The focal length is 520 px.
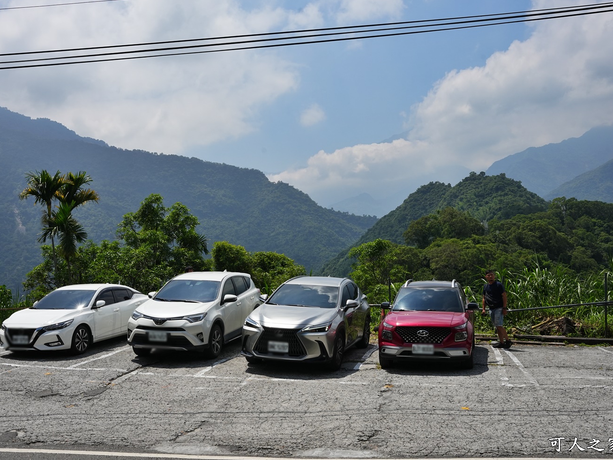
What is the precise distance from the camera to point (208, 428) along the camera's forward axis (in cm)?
612

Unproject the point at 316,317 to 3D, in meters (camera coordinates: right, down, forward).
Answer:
(0.17, 1.59, 9.46)

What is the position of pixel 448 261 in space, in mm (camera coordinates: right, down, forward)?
(12156, 2743, 45292)

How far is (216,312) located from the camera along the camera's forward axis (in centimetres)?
1045

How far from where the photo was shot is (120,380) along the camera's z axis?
8.56 metres

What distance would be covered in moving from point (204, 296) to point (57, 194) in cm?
1095

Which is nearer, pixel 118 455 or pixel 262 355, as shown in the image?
pixel 118 455

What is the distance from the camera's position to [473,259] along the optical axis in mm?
44374

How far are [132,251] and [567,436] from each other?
57.7 ft

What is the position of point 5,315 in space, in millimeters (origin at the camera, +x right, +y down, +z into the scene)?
(-9409, 2674, 15840)

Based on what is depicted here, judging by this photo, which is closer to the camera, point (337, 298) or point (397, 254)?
point (337, 298)

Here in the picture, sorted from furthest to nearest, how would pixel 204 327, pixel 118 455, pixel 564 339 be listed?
pixel 564 339 > pixel 204 327 > pixel 118 455

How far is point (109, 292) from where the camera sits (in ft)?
39.7

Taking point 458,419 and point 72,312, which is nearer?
point 458,419

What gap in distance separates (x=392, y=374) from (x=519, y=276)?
730 centimetres

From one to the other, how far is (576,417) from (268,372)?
4.83m

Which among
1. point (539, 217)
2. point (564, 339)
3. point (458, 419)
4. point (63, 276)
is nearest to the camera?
point (458, 419)

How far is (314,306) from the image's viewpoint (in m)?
10.2

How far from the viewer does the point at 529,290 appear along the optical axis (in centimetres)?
1421

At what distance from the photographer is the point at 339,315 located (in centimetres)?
983

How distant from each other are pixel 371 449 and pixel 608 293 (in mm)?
10941

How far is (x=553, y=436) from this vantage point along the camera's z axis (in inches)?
228

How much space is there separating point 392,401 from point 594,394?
2.90 metres
